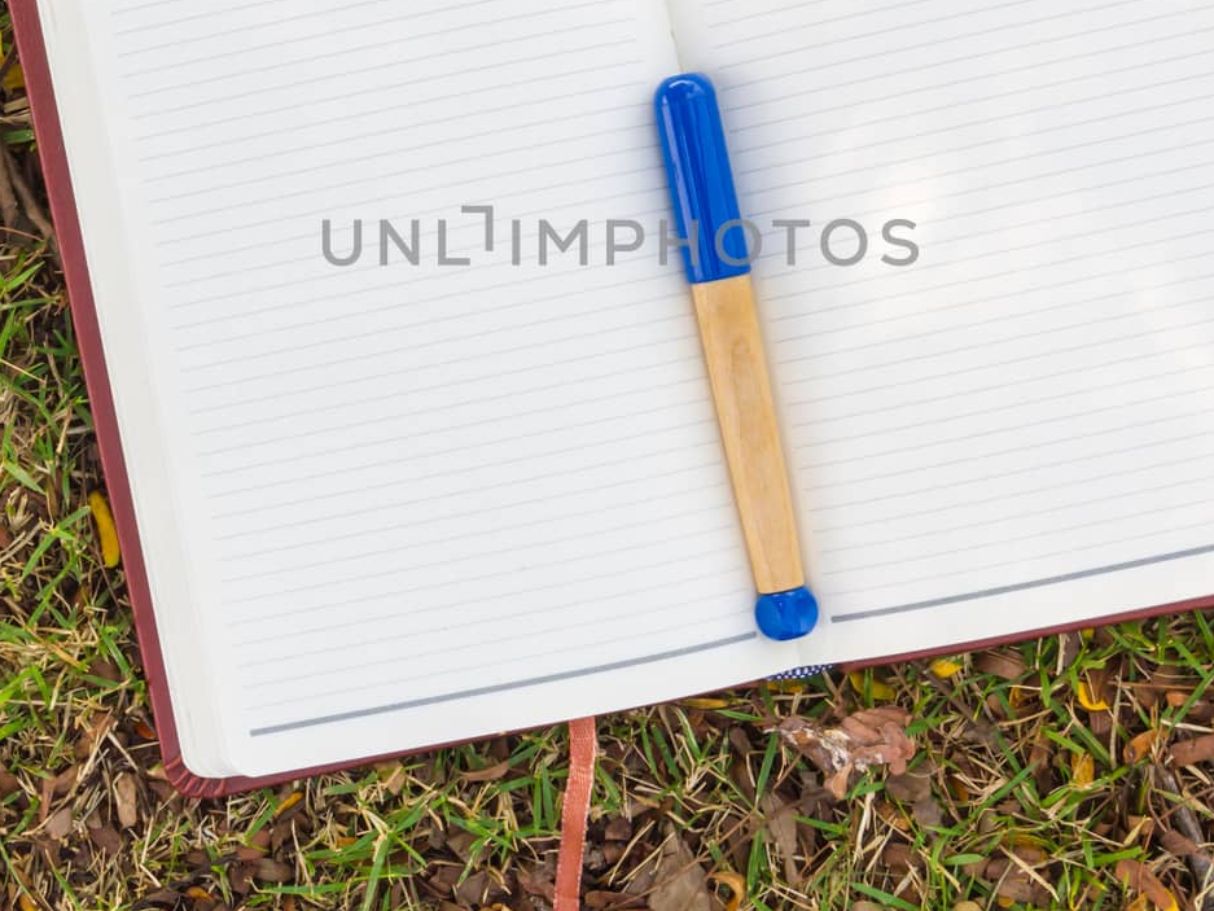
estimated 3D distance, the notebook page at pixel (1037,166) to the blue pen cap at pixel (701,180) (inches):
3
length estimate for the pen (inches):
5
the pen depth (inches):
18
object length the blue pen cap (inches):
2
